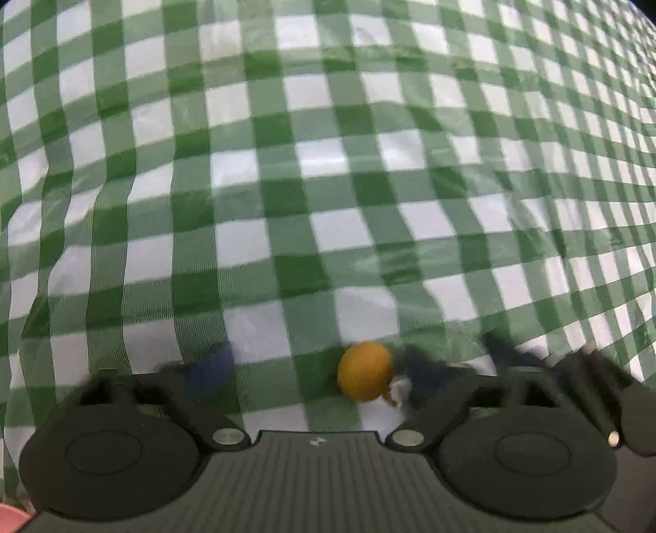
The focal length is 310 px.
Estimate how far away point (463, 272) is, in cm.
18.6
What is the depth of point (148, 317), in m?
0.15
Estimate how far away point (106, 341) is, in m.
0.14
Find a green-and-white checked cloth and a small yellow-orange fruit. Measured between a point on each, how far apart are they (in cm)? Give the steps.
Green-and-white checked cloth: pixel (292, 180), depth ≈ 19.5 cm
Small yellow-orange fruit: pixel (365, 371), depth ≈ 14.1 cm
Difference in the image plane ≈ 11.6 cm
Depth difference = 19.5 − 14.1 = 5.4 cm
Distance = √(difference in the image plane² + depth difference²) = √(11.6² + 5.4²) = 12.8 cm
